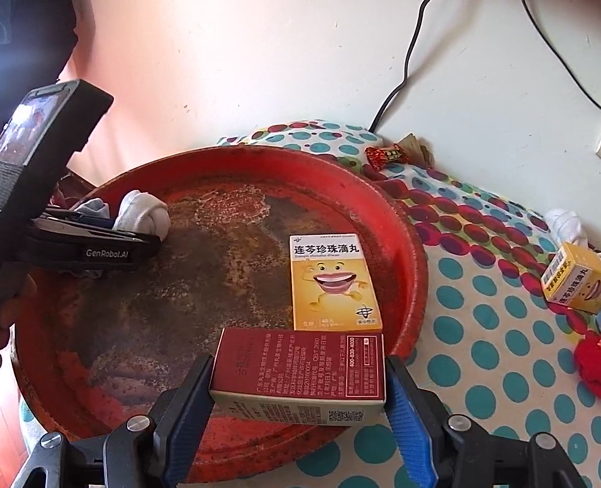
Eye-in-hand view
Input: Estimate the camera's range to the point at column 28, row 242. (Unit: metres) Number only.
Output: 0.111
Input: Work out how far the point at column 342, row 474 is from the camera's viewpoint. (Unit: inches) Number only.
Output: 5.2
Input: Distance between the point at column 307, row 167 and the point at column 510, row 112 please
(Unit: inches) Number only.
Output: 10.0
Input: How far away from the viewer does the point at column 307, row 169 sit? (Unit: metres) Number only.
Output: 0.324
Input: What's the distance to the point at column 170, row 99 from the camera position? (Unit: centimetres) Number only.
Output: 65.6
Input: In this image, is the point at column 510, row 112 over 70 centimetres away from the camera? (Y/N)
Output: N.
